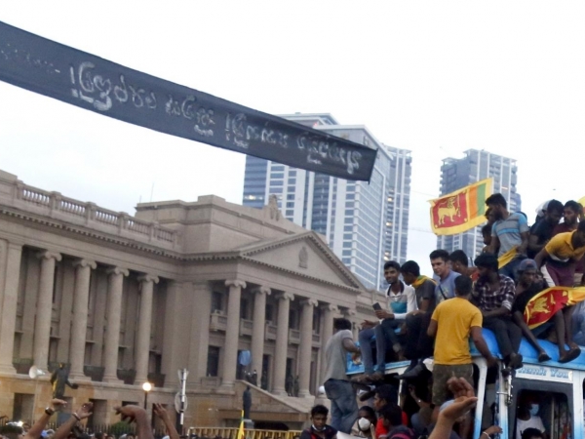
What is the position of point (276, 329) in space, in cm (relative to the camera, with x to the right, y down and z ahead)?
(-116, 793, 7738)

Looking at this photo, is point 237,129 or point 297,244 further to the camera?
point 297,244

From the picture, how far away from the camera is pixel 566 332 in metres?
9.81

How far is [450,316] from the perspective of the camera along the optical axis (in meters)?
9.02

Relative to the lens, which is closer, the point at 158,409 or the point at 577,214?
the point at 158,409

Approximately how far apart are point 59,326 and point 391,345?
2164 inches

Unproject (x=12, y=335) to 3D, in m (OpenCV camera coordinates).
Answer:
(-14.85, 6.12, 56.73)

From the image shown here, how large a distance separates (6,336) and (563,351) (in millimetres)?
50323

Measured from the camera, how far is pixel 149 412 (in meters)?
60.5

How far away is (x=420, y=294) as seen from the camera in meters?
10.3

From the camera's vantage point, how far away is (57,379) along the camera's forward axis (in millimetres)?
18394

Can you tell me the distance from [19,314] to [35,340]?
1.74 m

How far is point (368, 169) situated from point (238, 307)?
58.8 metres

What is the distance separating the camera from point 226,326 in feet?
236

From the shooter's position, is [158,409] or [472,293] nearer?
[158,409]

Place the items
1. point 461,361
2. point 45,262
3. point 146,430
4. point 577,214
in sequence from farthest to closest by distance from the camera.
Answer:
point 45,262 > point 577,214 > point 461,361 > point 146,430

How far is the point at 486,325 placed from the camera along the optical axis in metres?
9.40

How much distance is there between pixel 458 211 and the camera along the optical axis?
48.9 ft

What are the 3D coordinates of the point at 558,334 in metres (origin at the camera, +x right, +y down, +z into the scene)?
(2.42, 1.04, 9.74)

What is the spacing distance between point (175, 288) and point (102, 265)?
7.47 metres

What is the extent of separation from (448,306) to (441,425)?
4.33 metres

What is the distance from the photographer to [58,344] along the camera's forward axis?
206ft

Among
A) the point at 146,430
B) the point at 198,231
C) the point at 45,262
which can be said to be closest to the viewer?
the point at 146,430
